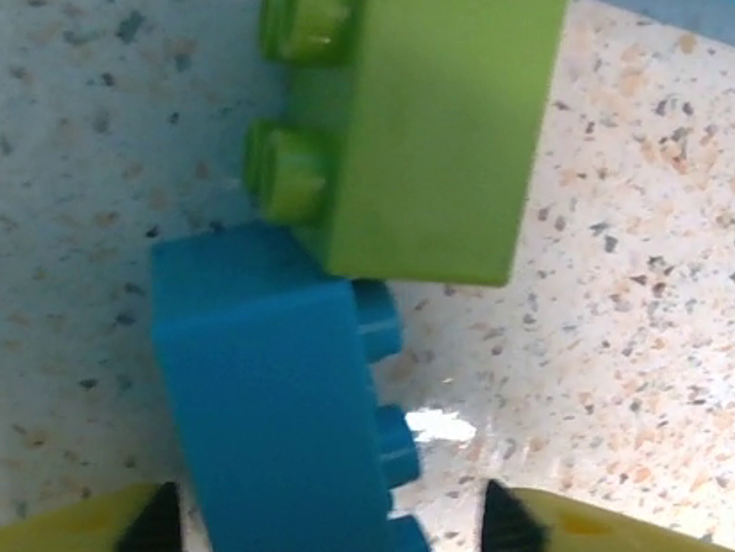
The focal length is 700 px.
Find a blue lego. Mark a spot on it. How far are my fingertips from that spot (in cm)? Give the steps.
Where the fingertips would meet: pixel (332, 522), depth ≈ 9.3 cm
Blue lego: pixel (270, 343), depth ≈ 6.5 cm
Forward = object depth − fingertip depth = 6.5 − 9.3 = -2.8 cm
Right of the fingertips ≈ -0.6 cm
Down from the fingertips ≈ -2.7 cm
Distance = √(forward² + right² + down²) = √((-2.8)² + (-0.6)² + (-2.7)²) = 3.9 cm
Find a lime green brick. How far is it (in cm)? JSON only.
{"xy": [416, 34], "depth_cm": 6.1}
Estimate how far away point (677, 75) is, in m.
0.10
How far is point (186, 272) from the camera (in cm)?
7.7
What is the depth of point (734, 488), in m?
0.13
